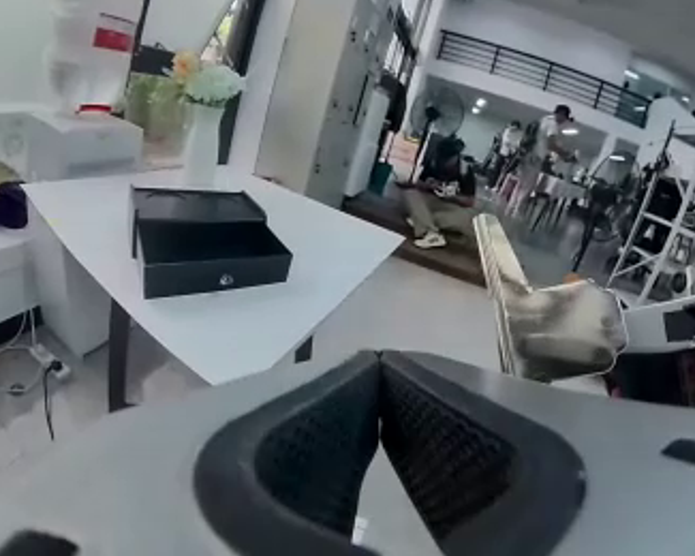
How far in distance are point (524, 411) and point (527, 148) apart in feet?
14.23

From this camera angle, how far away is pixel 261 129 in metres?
2.02

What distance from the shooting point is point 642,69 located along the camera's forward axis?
267.8cm

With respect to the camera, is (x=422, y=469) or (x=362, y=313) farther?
(x=362, y=313)

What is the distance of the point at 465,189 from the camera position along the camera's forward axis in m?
2.97

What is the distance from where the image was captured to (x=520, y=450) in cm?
6.3

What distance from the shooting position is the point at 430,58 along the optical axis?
11.836 feet

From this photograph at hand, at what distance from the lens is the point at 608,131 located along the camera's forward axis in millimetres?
3205

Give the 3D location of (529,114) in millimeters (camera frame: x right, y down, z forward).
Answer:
(2415, -2063, 3476)

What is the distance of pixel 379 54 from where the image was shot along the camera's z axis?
223.4 cm

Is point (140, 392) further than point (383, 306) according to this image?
No

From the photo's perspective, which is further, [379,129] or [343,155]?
[379,129]

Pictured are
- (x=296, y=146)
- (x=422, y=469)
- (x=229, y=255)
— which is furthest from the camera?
(x=296, y=146)

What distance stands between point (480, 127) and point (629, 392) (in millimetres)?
4394

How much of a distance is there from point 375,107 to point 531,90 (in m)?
2.43

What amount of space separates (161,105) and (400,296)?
6.611 feet

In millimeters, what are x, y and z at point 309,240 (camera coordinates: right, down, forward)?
(-92, -86, 763)

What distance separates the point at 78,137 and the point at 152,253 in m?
0.59

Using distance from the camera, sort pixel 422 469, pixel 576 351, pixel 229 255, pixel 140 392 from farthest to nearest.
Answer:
pixel 140 392, pixel 229 255, pixel 576 351, pixel 422 469

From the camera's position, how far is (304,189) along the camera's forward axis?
208.5 centimetres

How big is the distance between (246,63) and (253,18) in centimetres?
32.3

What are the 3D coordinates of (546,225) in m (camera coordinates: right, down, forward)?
(2.477, -0.557, 3.576)

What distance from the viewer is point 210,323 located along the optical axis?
43.7 cm
